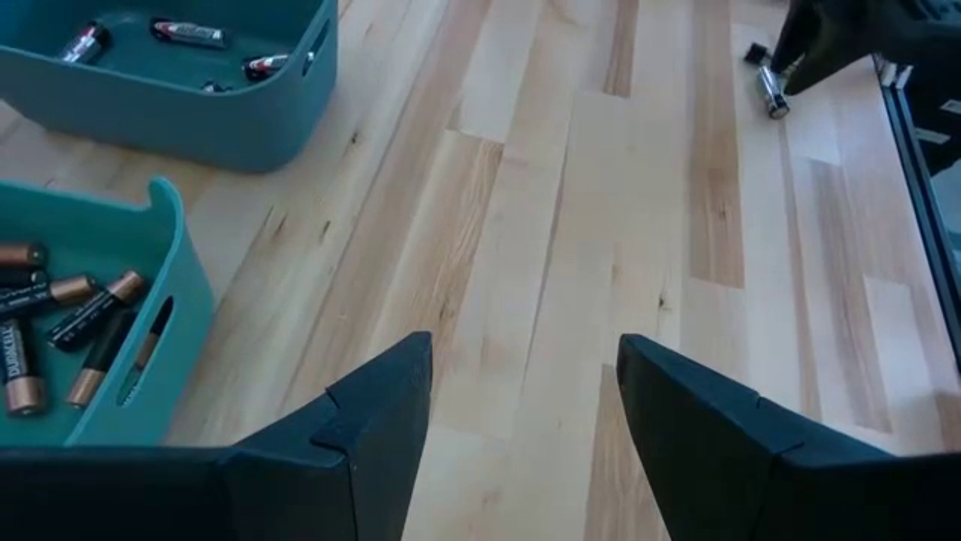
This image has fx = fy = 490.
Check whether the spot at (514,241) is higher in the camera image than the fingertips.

yes

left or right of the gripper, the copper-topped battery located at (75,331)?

left

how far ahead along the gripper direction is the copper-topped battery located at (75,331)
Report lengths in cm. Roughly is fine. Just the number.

12

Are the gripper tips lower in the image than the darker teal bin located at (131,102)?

yes

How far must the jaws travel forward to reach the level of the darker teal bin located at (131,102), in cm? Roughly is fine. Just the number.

18

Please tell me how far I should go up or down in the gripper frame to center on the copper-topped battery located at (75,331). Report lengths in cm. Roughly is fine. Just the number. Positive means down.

5

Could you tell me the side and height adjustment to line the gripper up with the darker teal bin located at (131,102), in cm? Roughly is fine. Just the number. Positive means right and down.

(-20, -5)

